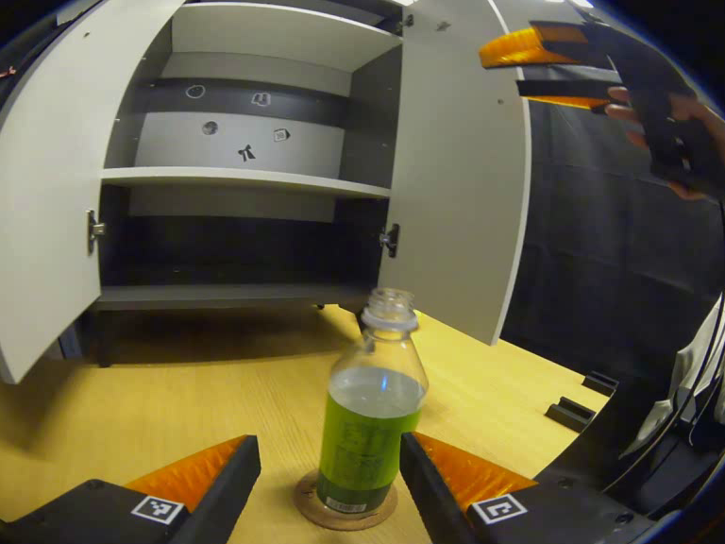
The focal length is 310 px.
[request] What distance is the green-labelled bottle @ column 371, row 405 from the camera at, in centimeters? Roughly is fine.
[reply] 16 centimetres.
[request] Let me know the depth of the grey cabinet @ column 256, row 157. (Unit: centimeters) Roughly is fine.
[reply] 63 centimetres.
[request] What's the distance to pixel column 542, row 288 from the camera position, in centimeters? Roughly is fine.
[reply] 121 centimetres.
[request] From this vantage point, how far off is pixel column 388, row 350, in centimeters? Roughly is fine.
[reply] 17 centimetres.
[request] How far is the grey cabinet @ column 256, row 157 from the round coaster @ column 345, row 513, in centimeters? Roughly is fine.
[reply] 74 centimetres.
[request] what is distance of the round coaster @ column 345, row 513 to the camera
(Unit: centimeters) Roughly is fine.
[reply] 18 centimetres.
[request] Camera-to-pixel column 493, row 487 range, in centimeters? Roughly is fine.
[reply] 8 centimetres.
